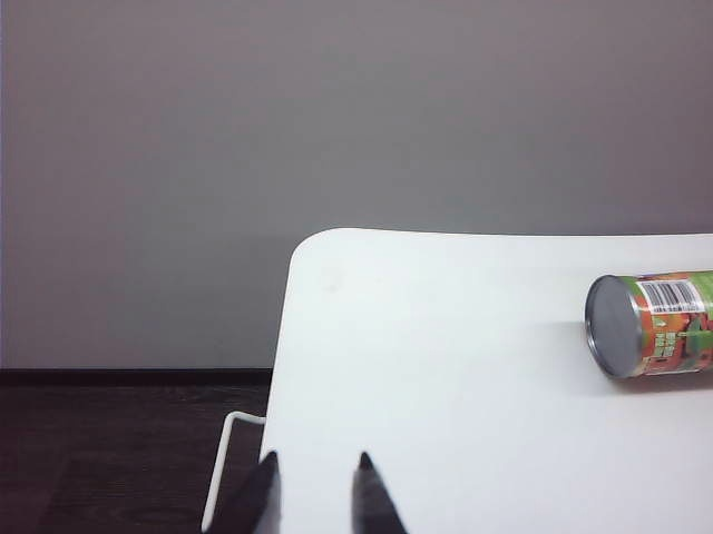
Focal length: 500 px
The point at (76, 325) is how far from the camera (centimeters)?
108.5 cm
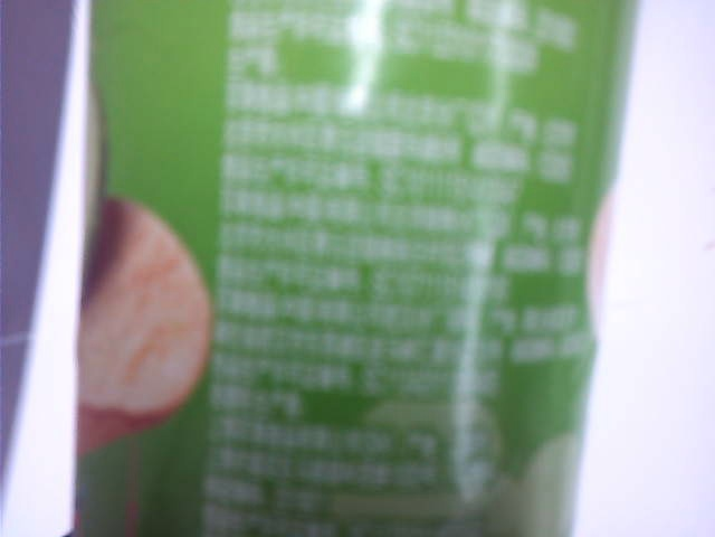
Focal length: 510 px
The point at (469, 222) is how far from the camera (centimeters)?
3.7 cm
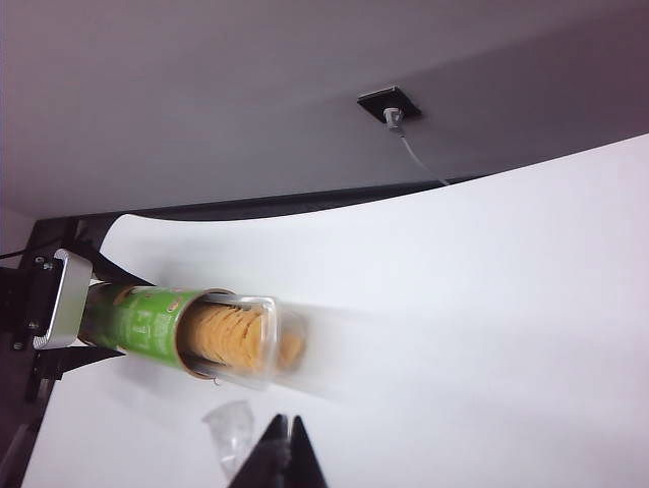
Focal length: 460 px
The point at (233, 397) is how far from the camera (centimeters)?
38.8 cm
